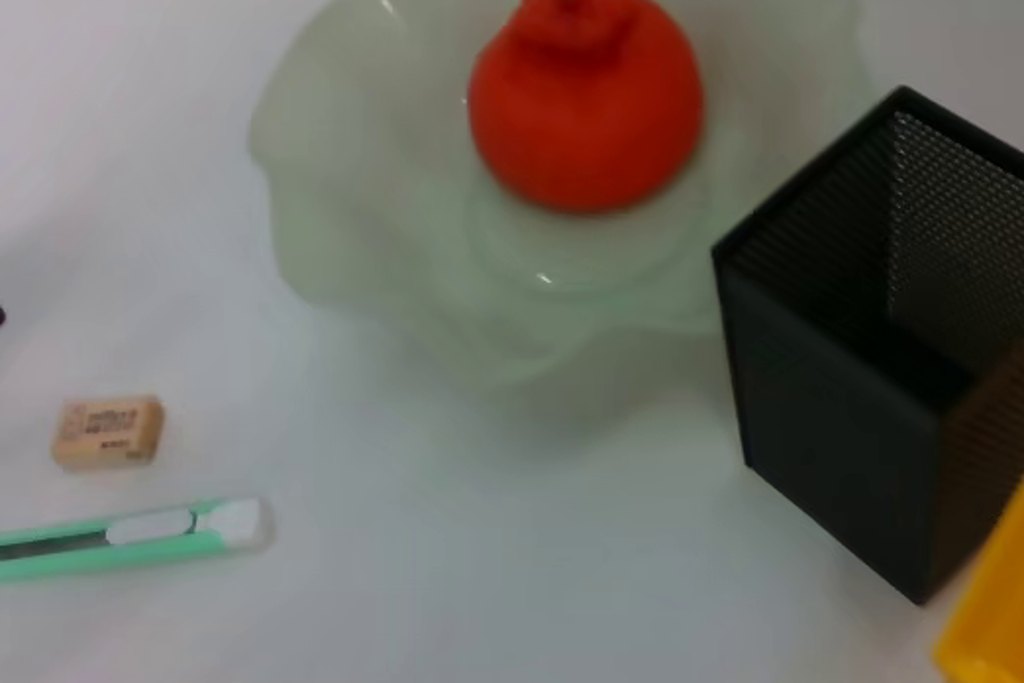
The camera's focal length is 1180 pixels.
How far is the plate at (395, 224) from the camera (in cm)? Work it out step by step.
Real span ≈ 20.3 cm
Edge pixels: (271, 201), (861, 61)
Apparent span = √((861 - 271)² + (201 - 61)²) = 606 px
Distance = focal length × real span / apparent span = 1180 × 20.3 / 606 = 39.5 cm
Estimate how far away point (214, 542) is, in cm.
37.9
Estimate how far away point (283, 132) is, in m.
0.416
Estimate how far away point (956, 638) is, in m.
0.270
